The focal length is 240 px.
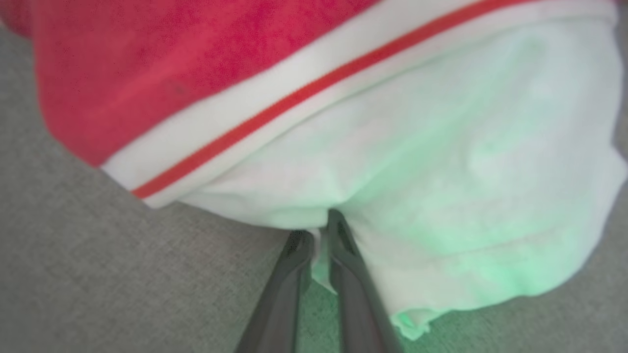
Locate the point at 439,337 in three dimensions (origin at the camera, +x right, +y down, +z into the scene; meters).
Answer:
(0.052, 0.067, 0.097)

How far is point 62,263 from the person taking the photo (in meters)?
0.084

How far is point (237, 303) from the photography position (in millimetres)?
92

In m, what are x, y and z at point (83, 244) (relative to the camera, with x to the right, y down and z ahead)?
(-0.084, 0.025, 0.086)

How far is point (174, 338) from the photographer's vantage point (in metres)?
0.090

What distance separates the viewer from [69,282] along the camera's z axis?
0.085 metres

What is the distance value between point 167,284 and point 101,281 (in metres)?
0.024

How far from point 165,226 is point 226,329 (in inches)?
1.79

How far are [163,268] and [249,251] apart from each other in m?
0.031

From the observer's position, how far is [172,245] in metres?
0.087

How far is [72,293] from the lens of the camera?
0.279 ft

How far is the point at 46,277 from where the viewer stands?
0.083 meters

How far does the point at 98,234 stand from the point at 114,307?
0.028m

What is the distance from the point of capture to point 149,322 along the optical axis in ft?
0.292

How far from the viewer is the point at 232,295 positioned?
0.092 m

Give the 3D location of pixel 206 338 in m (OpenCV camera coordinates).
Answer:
(-0.040, 0.062, 0.091)

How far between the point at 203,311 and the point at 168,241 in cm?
3.0
